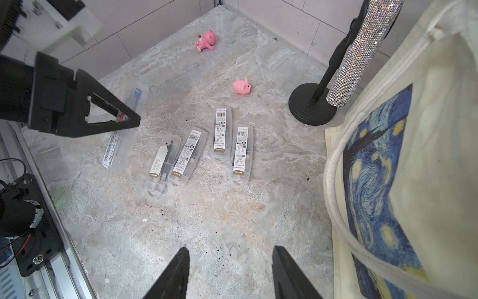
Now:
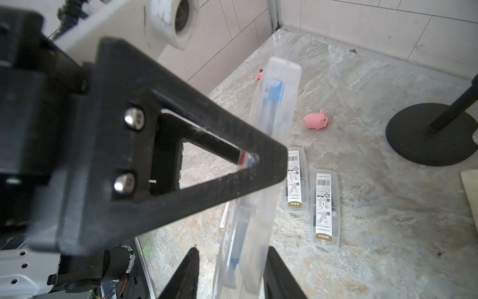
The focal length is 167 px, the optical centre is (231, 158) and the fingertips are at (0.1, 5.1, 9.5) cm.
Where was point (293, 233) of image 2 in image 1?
[216, 174]
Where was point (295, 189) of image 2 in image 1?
[220, 138]
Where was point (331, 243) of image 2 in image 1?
[243, 177]
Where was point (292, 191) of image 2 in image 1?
[218, 140]
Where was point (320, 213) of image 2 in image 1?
[237, 156]
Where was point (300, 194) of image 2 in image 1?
[224, 142]
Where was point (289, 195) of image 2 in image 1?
[215, 143]
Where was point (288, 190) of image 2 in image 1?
[215, 140]
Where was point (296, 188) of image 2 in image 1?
[221, 138]
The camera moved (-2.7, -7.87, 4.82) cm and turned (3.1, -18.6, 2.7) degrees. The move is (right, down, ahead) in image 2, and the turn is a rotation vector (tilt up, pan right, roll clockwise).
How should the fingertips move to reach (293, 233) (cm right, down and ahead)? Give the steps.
Same point in image 1: (216, 174)
Lens distortion: small, but non-square pixels can throw off triangulation
Depth ≈ 31.6 cm
Right of the camera ≈ 11.6 cm
Down from the camera ≈ 13.2 cm
From the fingertips = (right, down, depth) - fingertips = (11.6, 13.2, 31.6) - (0.1, 5.1, 9.5) = (11.5, 8.1, 22.1) cm
Would closing now pinch that exact spot? no
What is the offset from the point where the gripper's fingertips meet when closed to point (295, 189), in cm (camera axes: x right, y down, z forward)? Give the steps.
Same point in image 1: (220, 138)
Lens distortion: small, but non-square pixels can throw off triangulation
Depth ≈ 33.1 cm
Right of the camera ≈ 12.6 cm
Down from the camera ≈ 5.7 cm
From the fingertips = (right, down, depth) - fingertips = (12.6, 5.7, 33.1) - (0.1, 5.1, 9.5) = (12.5, 0.6, 23.6) cm
Would closing now pinch that exact spot? no
